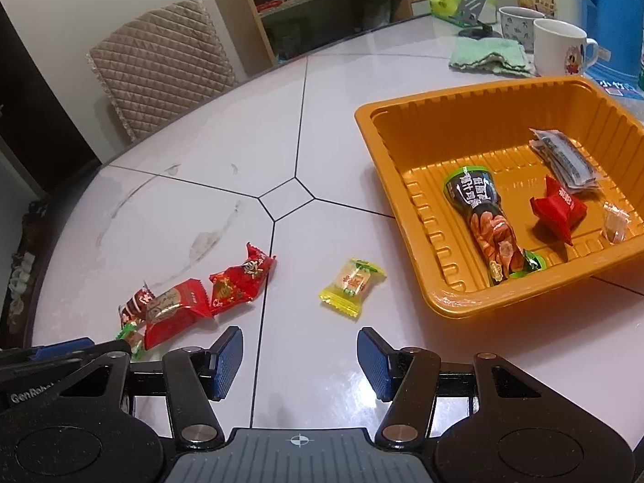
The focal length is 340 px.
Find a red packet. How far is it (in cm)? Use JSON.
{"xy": [181, 306], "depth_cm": 25.2}
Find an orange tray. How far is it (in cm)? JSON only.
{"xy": [418, 138], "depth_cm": 29.3}
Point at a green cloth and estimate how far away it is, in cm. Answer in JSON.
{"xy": [500, 56], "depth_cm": 36.8}
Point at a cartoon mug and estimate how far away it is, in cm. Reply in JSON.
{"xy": [561, 49], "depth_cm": 29.2}
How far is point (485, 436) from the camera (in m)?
0.052
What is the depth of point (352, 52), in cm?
55.2
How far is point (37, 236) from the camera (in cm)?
205.7
